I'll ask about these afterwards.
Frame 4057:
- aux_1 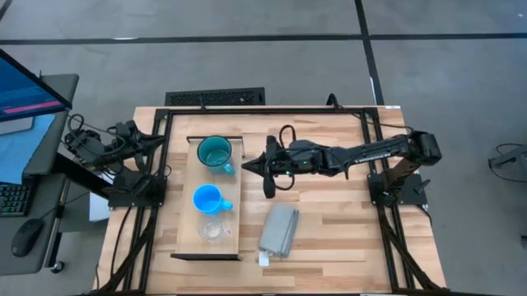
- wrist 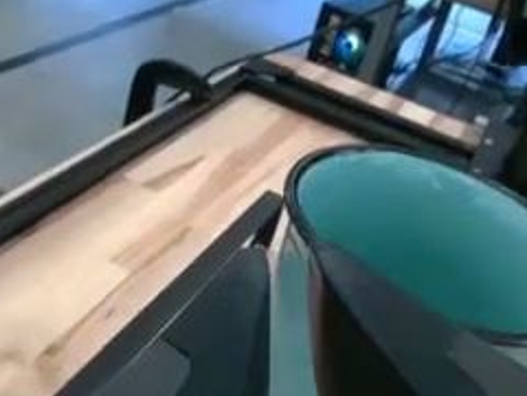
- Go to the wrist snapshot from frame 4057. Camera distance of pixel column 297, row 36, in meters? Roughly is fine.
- ~4.0 m
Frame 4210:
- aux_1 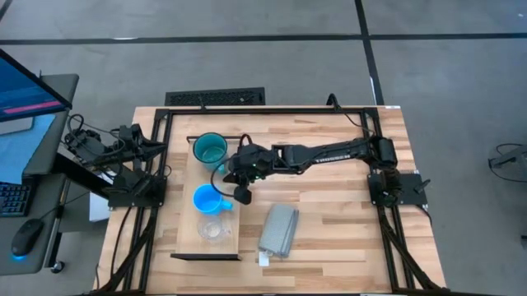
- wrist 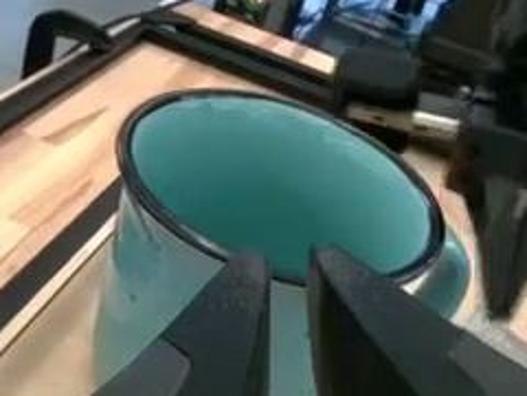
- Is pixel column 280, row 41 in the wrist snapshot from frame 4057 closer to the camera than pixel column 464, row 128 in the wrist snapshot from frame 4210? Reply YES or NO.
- NO
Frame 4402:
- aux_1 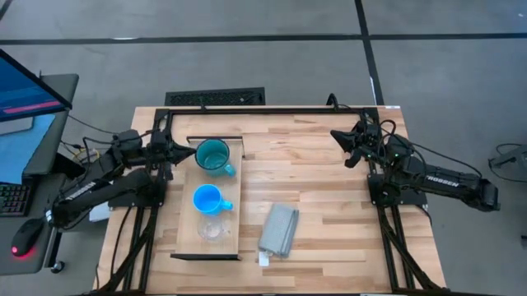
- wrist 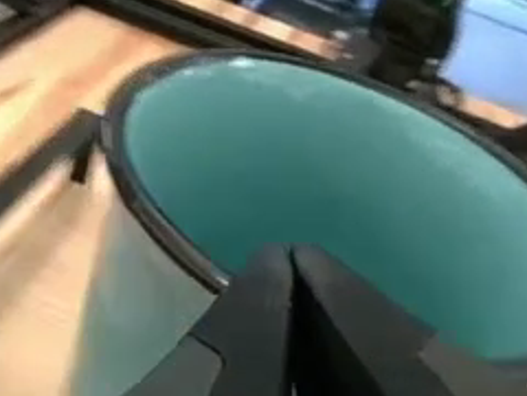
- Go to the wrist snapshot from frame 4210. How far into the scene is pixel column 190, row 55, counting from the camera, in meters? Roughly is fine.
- ~0.9 m
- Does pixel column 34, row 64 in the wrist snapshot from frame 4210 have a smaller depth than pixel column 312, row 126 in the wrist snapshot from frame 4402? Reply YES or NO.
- NO
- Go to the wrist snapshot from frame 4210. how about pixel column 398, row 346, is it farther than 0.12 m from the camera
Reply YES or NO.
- NO
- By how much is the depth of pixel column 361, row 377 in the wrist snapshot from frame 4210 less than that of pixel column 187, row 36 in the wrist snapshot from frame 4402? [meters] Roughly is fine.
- 0.6 m
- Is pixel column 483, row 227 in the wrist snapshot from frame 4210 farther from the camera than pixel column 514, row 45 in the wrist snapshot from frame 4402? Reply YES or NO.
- NO
